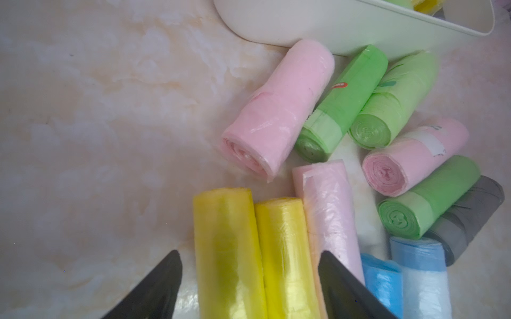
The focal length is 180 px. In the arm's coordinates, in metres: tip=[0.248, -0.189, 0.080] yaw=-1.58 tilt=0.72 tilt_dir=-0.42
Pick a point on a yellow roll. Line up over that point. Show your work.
Yellow roll: pixel (227, 251)
Where the gripper would land: (234, 243)
Gap right in the image ≈ -0.005 m
Gap up in the image ≈ -0.005 m
Image right, in the arm's axes = (cos(yaw), sin(yaw)) = (cos(-1.58), sin(-1.58)) = (-0.009, -1.000)
Image up, in the arm's axes = (-sin(yaw), cos(yaw)) = (1.000, -0.009)
Move = gap right * image right + gap up * image up = -0.005 * (-0.009, -1.000) + (-0.005) * (1.000, -0.009) = (-0.005, 0.005) m
Target = tip + move = (0.248, -0.189) + (-0.005, 0.005) = (0.243, -0.184) m
Distance to move = sqrt((-0.005)^2 + 0.005^2) = 0.007 m
Lined up before the move (within 0.02 m)? 0.007 < 0.02, so yes
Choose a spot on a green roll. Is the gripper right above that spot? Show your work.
Green roll: pixel (327, 125)
Where the gripper would land: (234, 243)
Gap right in the image ≈ 0.089 m
Gap up in the image ≈ 0.092 m
Image right, in the arm's axes = (cos(yaw), sin(yaw)) = (cos(-1.58), sin(-1.58)) = (-0.009, -1.000)
Image up, in the arm's axes = (-sin(yaw), cos(yaw)) = (1.000, -0.009)
Move = gap right * image right + gap up * image up = 0.089 * (-0.009, -1.000) + 0.092 * (1.000, -0.009) = (0.091, -0.090) m
Target = tip + move = (0.248, -0.189) + (0.091, -0.090) = (0.339, -0.279) m
Distance to move = sqrt(0.091^2 + (-0.090)^2) = 0.128 m
Lined up (within 0.02 m)? 0.128 >= 0.02, so no
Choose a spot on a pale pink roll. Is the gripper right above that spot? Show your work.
Pale pink roll: pixel (259, 137)
Where the gripper would land: (234, 243)
Gap right in the image ≈ 0.017 m
Gap up in the image ≈ 0.072 m
Image right, in the arm's axes = (cos(yaw), sin(yaw)) = (cos(-1.58), sin(-1.58)) = (-0.009, -1.000)
Image up, in the arm's axes = (-sin(yaw), cos(yaw)) = (1.000, -0.009)
Move = gap right * image right + gap up * image up = 0.017 * (-0.009, -1.000) + 0.072 * (1.000, -0.009) = (0.072, -0.018) m
Target = tip + move = (0.248, -0.189) + (0.072, -0.018) = (0.320, -0.207) m
Distance to move = sqrt(0.072^2 + (-0.018)^2) = 0.074 m
Lined up (within 0.02 m)? 0.074 >= 0.02, so no
